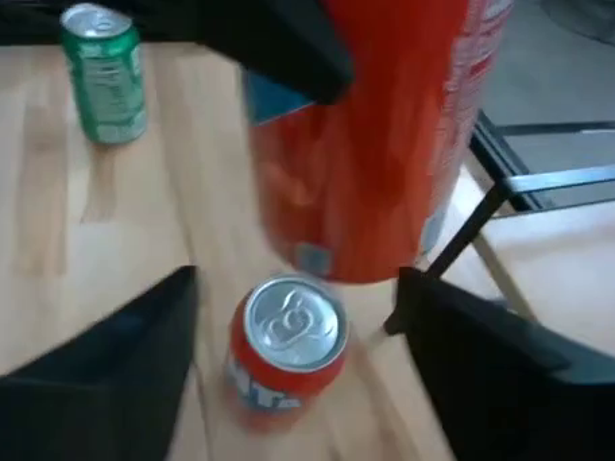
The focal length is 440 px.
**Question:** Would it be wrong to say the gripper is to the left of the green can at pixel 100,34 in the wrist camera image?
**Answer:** yes

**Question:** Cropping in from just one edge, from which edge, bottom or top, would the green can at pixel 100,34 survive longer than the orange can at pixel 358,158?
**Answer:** bottom

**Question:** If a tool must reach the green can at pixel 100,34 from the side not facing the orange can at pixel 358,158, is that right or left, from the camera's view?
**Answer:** left

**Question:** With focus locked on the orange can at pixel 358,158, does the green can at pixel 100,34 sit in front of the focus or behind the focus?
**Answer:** behind the focus

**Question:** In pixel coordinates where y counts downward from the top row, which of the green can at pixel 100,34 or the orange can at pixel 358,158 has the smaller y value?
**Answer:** the green can

